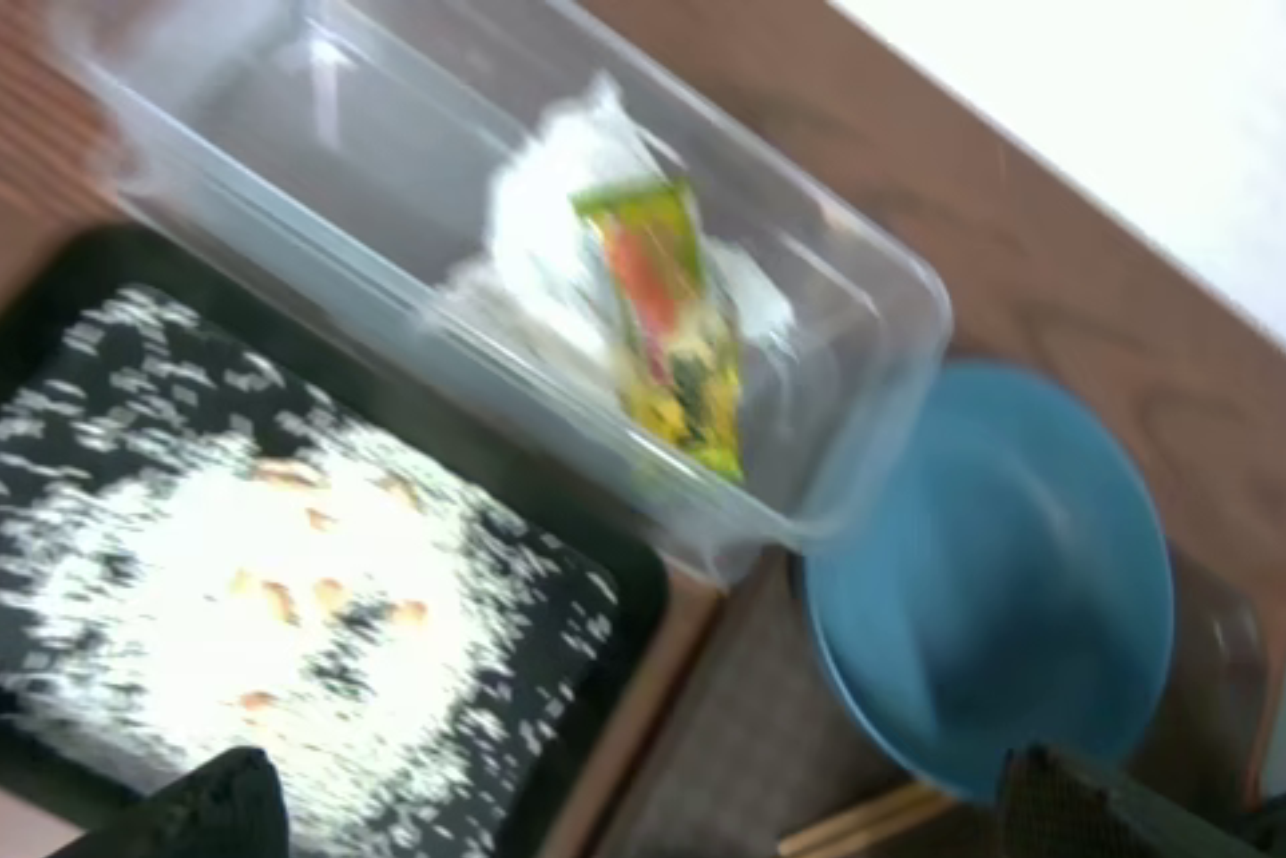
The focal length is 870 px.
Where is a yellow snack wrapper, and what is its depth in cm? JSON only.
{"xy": [675, 351], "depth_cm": 38.3}
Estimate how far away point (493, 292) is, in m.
0.390
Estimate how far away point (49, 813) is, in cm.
31.2
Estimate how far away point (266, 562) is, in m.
0.351
